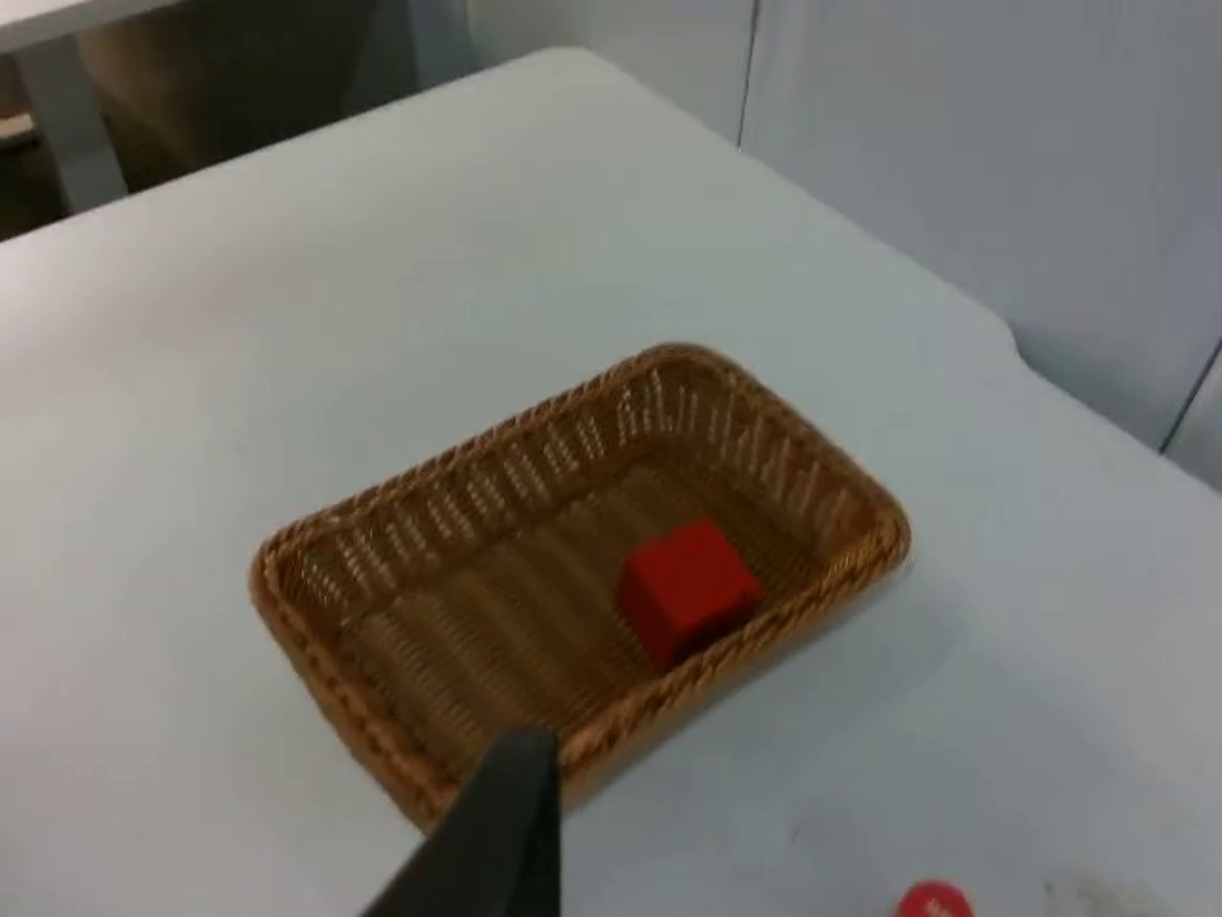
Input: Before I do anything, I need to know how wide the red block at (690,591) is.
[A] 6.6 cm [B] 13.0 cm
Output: [A] 6.6 cm
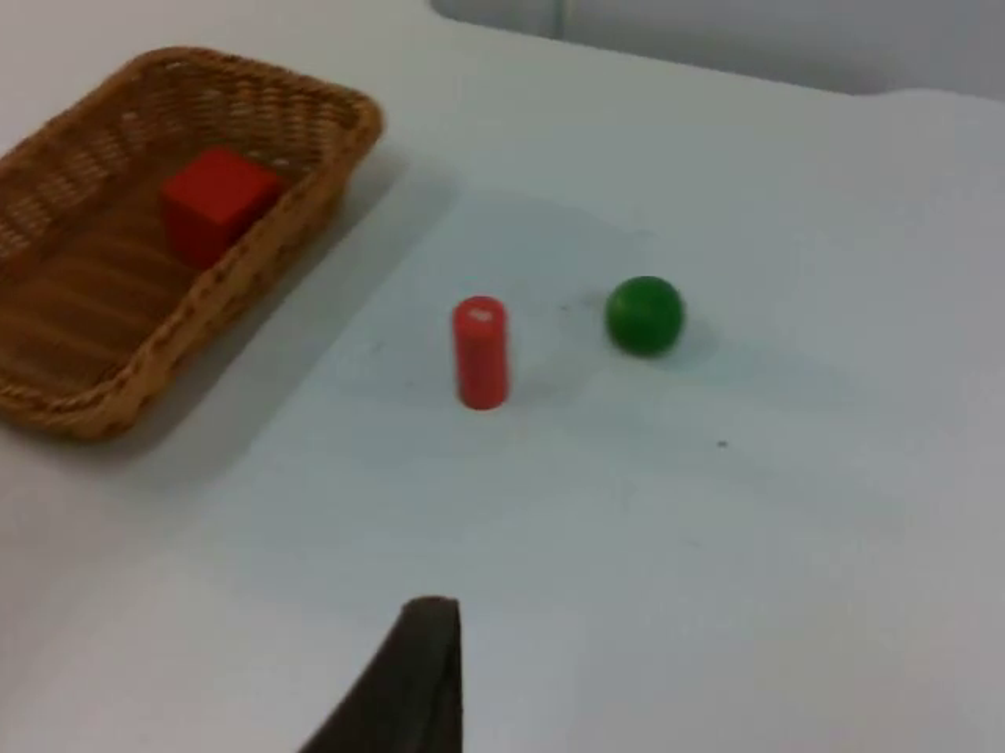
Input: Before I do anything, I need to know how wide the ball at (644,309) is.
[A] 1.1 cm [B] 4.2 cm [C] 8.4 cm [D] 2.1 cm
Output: [B] 4.2 cm
